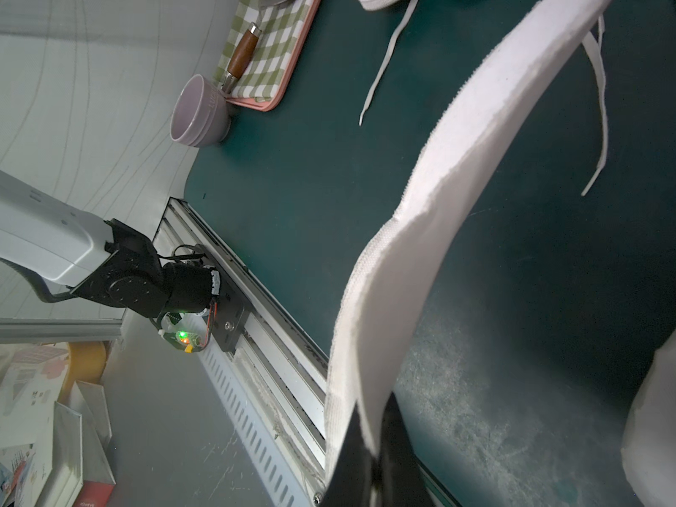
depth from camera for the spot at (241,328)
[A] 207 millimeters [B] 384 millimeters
[B] 384 millimeters
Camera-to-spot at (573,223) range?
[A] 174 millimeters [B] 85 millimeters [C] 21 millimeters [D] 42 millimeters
[A] 174 millimeters
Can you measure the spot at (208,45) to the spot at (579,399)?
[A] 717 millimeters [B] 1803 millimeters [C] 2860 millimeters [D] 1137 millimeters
[A] 717 millimeters
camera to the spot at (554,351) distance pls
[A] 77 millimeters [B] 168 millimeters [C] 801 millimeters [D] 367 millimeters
[B] 168 millimeters
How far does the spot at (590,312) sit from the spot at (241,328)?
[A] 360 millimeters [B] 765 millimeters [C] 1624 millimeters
[A] 360 millimeters
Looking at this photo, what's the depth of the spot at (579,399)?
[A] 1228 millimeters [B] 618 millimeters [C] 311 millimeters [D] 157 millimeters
[D] 157 millimeters
